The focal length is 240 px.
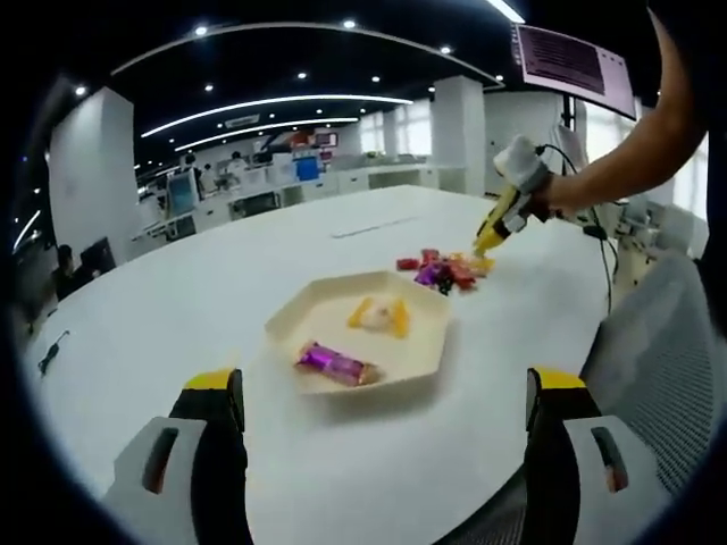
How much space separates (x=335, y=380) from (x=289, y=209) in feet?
3.178

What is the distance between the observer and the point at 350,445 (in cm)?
15.8

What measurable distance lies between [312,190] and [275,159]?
1.820ft

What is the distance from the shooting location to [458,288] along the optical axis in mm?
364

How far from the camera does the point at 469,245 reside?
51.6 centimetres

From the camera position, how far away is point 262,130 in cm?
547.0

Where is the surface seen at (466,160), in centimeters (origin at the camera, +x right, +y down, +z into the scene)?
(156.2, -198.1, 383.8)

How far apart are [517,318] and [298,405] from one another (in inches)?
11.41

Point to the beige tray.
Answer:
(432,341)

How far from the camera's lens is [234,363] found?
23.6cm

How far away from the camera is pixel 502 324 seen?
281mm

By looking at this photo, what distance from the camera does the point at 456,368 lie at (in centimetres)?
22.8

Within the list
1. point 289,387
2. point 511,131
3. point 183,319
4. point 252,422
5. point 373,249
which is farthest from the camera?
point 511,131

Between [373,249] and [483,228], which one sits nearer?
[483,228]

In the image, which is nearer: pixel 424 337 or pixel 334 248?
pixel 424 337

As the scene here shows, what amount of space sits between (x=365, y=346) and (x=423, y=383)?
7.8cm

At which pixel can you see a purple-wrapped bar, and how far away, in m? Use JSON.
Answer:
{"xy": [335, 363], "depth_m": 0.215}

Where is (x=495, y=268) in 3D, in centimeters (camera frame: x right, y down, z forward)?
(21.8, -0.3, 41.6)

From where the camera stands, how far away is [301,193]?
2.360 metres
